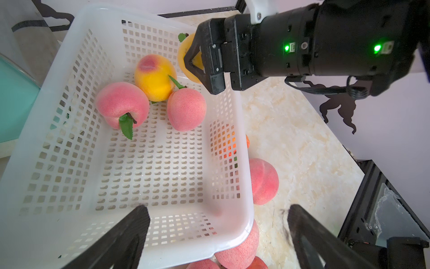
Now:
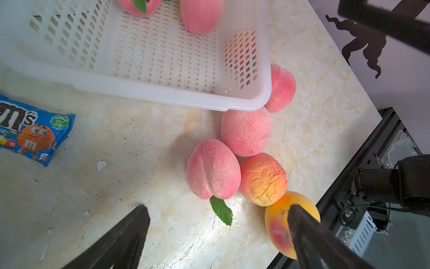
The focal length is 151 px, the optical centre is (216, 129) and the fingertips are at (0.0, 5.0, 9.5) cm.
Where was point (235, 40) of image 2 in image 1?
[219, 130]
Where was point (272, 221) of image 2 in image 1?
out of view
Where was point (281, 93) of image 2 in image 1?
[265, 193]
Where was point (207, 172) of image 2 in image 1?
out of view
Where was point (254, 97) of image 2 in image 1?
[237, 229]
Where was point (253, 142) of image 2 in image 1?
[241, 263]
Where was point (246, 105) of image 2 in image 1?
[230, 243]
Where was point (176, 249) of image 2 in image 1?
out of view
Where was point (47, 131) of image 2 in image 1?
out of view
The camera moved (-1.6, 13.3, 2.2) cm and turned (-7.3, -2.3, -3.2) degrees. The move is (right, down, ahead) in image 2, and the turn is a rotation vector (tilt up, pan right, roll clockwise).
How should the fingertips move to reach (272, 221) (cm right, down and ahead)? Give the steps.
Same point in image 1: out of view, so can't triangulate
Depth: about 21.8 cm
Right of the camera: about 8.1 cm
Down from the camera: about 12.5 cm
Offset = (right, down, depth) - fingertips = (8.1, 12.5, 21.8) - (0.0, 5.0, 9.5) = (8.1, 7.5, 12.3) cm
Would the fingertips close on that exact spot? no
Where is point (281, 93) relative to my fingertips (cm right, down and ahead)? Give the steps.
Same point in image 1: (265, 193)
Lens distortion: small, but non-square pixels can throw off triangulation
Depth: about 25.4 cm
Right of the camera: about 10.9 cm
Down from the camera: about -5.7 cm
Offset = (right, down, depth) - fingertips = (10.9, -5.7, 25.4) - (0.0, 5.0, 9.5) = (10.9, -10.7, 15.9) cm
Would the fingertips close on that exact spot? no
